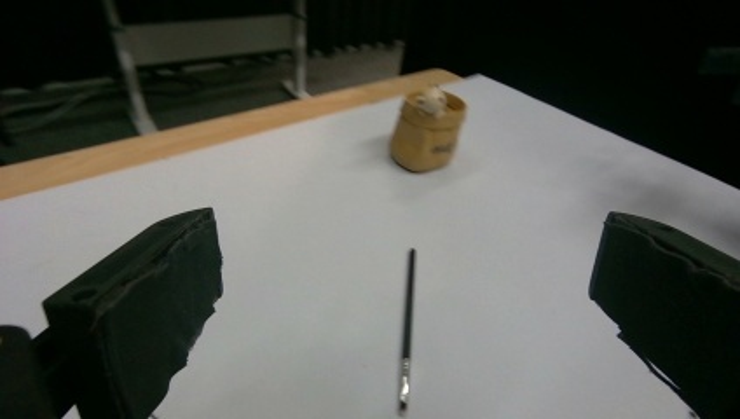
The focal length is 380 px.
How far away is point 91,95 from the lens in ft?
5.73

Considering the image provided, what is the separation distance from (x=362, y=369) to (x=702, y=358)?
222 mm

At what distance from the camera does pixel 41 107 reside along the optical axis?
1.64 metres

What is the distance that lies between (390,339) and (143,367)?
0.24 meters

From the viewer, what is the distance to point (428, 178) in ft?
1.48

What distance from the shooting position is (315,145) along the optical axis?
48.0 cm

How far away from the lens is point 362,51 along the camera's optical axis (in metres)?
2.71

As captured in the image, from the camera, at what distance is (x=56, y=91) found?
1743 mm

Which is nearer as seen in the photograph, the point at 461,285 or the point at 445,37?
the point at 461,285

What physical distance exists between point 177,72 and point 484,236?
2153mm

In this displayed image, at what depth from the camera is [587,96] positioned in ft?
2.37

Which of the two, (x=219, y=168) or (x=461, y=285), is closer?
(x=461, y=285)

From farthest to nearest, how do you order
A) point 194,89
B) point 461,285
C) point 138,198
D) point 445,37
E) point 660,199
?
point 194,89
point 445,37
point 660,199
point 138,198
point 461,285

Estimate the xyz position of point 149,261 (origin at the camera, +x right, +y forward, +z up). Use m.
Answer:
(-0.038, 0.066, -0.009)

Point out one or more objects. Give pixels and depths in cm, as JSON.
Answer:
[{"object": "small tan pot", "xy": [426, 130], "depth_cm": 42.4}, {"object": "thin black brush", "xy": [407, 322], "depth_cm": 29.3}]

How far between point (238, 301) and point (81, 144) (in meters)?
1.62

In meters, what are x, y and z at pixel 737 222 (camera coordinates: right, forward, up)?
(0.454, 0.462, -0.017)

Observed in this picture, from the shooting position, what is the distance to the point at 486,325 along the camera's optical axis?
0.990 feet
